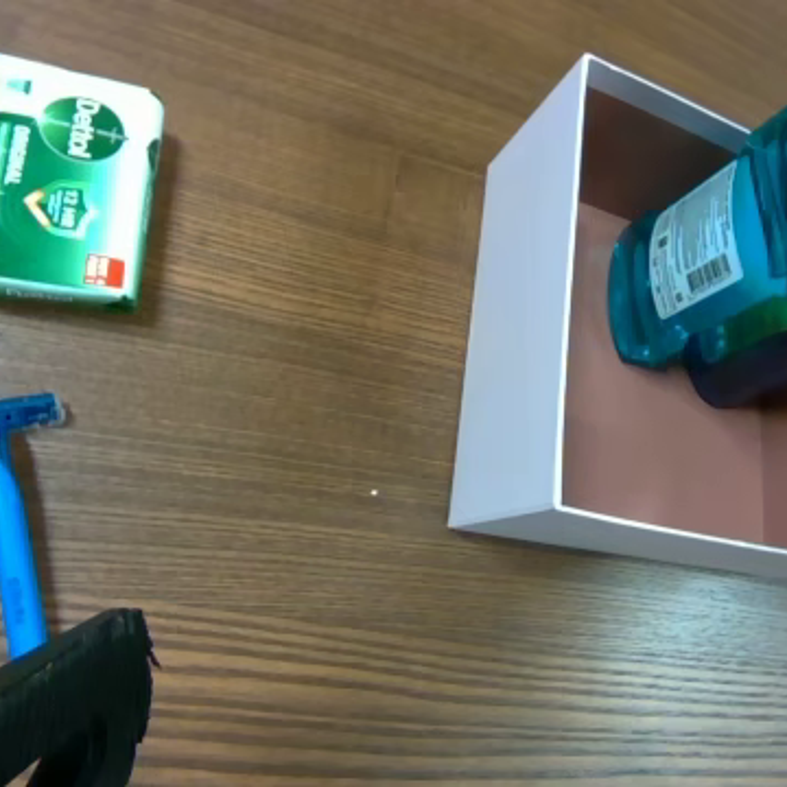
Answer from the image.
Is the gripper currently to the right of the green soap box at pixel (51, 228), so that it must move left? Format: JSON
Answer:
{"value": true}
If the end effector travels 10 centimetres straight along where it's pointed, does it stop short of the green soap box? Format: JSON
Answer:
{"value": true}
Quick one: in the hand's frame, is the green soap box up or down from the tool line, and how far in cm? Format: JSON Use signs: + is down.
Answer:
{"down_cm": -1.6}
